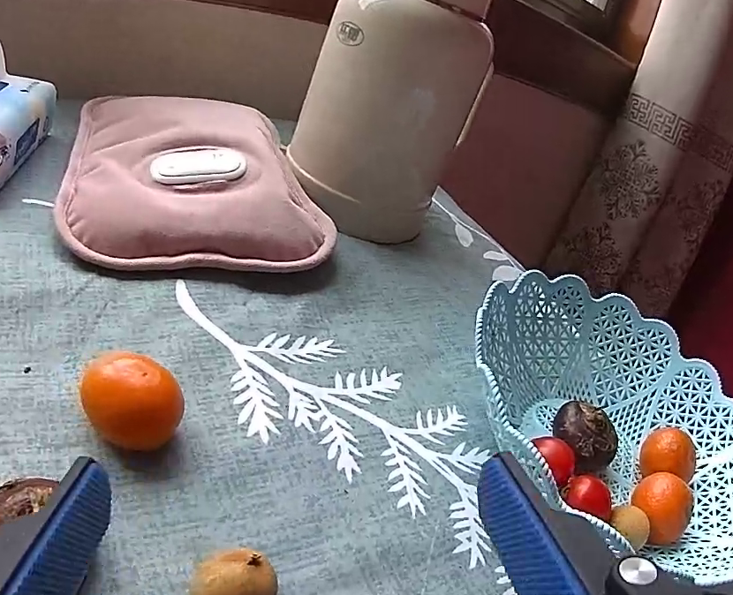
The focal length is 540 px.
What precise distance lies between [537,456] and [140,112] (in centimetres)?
35.8

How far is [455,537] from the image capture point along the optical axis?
0.220 meters

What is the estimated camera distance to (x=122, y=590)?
151 mm

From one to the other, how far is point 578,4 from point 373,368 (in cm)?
88.8

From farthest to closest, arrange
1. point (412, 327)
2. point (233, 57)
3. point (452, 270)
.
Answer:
point (233, 57), point (452, 270), point (412, 327)

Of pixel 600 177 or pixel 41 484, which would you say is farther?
pixel 600 177

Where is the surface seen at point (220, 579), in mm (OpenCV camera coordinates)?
(-44, 89, 150)

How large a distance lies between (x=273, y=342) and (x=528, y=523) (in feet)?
0.650

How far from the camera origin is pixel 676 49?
0.737m

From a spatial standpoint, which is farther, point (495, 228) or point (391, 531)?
point (495, 228)

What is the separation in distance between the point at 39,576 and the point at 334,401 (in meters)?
0.195

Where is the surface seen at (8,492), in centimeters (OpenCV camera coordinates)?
(-11.7, 6.5, 14.3)

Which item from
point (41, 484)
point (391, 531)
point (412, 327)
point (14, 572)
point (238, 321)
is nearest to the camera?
point (14, 572)

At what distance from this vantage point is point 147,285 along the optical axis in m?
0.271

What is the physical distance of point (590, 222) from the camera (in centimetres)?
92.8

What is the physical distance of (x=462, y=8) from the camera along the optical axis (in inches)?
13.38

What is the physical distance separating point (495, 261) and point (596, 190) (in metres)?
0.585

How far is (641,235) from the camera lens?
87.4 centimetres

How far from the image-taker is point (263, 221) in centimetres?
31.1

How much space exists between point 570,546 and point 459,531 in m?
0.154

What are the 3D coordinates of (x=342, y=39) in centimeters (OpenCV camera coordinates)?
(-1.3, -18.0, 35.0)

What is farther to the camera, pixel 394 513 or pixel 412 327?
pixel 412 327

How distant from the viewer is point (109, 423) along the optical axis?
0.601 feet
